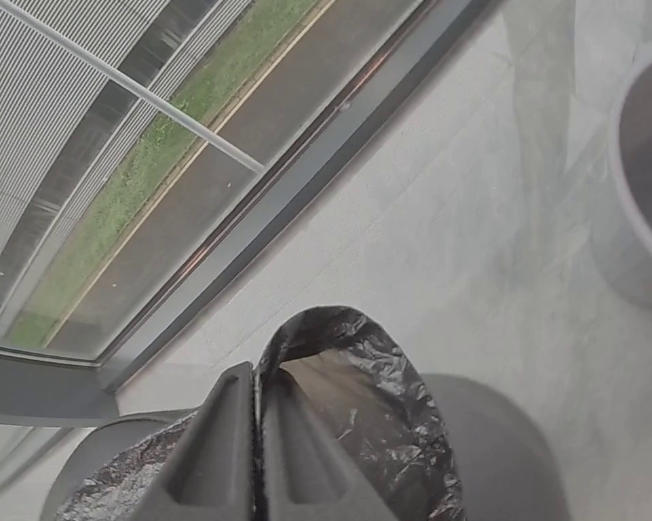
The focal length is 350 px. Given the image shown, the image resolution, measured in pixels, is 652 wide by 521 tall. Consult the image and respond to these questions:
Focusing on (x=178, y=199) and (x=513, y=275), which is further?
(x=178, y=199)

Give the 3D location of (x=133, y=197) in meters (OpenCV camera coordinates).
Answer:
(-0.332, -0.101, 0.544)

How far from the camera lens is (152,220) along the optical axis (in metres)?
0.605

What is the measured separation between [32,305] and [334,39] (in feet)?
2.628

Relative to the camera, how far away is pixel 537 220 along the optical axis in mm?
488

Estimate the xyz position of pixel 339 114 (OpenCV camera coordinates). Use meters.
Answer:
(0.033, -0.274, 0.635)

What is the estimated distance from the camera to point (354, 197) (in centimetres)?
64.0

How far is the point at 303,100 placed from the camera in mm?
599

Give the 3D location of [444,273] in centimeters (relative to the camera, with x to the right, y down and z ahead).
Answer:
(18.0, 2.3, 54.3)

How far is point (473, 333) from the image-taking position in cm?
50.6

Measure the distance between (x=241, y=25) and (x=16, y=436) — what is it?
59.49 inches

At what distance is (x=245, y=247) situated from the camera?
68.0 centimetres

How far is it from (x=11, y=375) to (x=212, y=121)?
733 millimetres

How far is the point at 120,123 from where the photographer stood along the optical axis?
0.434 m

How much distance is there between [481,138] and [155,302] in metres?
0.751

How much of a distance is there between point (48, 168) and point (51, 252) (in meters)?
0.185

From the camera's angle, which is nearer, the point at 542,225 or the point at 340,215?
the point at 542,225

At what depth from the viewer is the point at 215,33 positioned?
41.7 cm

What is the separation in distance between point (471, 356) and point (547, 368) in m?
0.106

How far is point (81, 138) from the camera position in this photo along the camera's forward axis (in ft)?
1.357

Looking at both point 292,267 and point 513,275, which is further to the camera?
point 292,267
